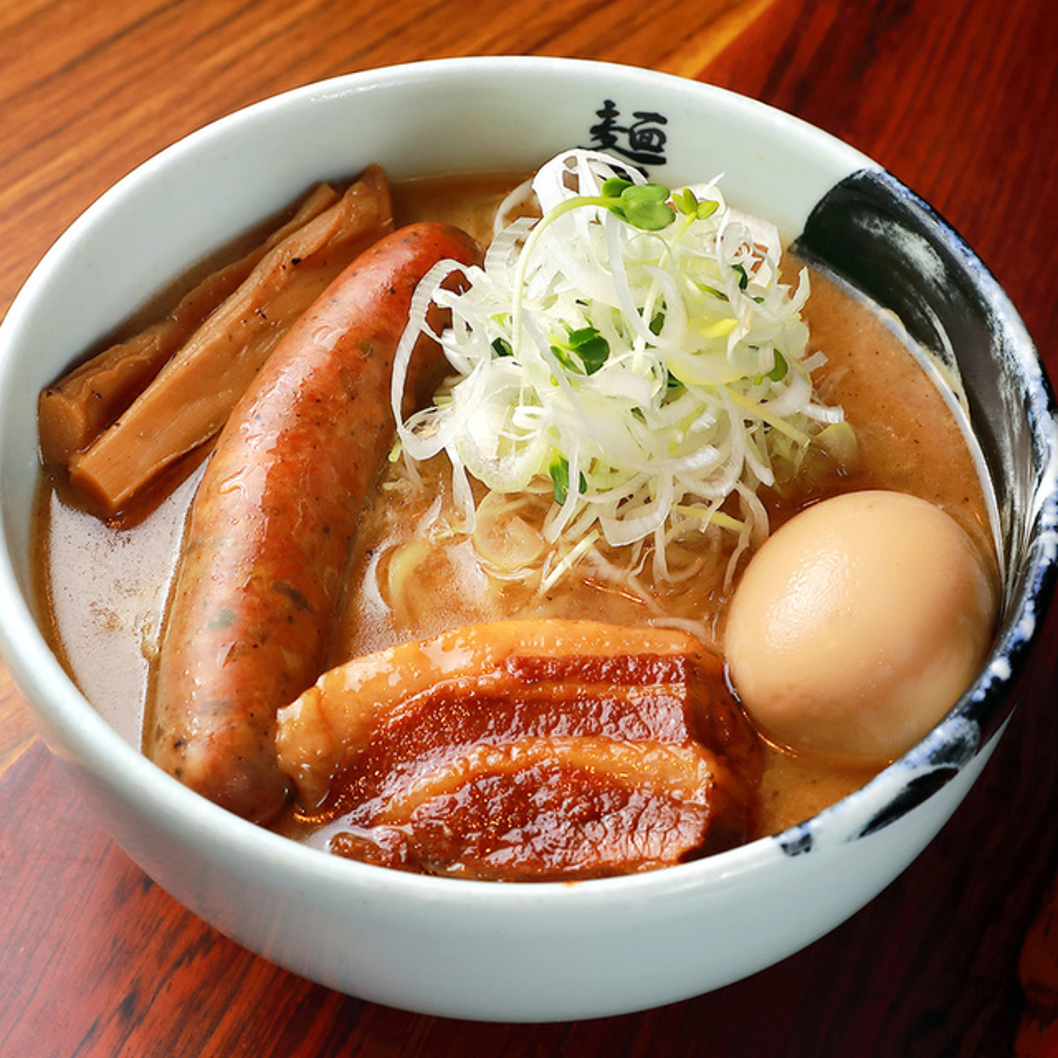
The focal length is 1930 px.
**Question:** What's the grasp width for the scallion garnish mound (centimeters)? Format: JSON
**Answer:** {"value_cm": 8.4}

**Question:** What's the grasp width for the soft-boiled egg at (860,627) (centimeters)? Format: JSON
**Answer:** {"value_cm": 4.3}

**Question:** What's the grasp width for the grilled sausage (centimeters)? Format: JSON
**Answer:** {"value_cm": 2.9}

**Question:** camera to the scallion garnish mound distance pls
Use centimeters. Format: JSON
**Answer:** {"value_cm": 36.4}

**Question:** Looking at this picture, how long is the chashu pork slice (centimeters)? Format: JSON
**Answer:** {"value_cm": 8.1}

